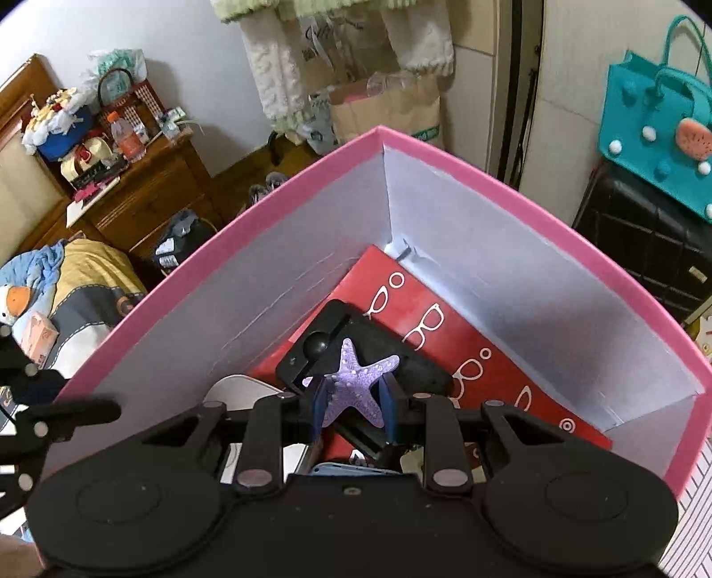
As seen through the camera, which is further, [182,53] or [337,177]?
[182,53]

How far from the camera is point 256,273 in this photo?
0.166m

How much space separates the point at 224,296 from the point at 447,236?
123 mm

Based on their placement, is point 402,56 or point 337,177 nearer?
point 337,177

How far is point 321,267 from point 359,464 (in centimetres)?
11.7

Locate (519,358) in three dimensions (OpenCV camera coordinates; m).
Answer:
(0.102, 0.030, 0.181)

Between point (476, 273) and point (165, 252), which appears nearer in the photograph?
point (476, 273)

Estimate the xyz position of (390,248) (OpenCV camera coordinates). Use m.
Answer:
(0.028, -0.042, 0.226)

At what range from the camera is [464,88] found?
830 mm

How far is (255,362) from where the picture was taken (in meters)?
0.212

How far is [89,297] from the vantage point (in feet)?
2.185

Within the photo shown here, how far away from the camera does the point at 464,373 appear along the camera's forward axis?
18.1 centimetres

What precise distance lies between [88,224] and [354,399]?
1.019 meters

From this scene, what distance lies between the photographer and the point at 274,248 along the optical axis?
6.46 inches

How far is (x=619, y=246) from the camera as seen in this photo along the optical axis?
48.9cm

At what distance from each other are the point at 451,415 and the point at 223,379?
5.72 inches

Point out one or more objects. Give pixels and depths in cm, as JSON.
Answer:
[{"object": "pink box", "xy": [467, 171], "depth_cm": 13.2}, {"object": "purple starfish", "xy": [353, 384], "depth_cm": 14.1}]

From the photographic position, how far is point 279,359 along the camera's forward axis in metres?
0.214
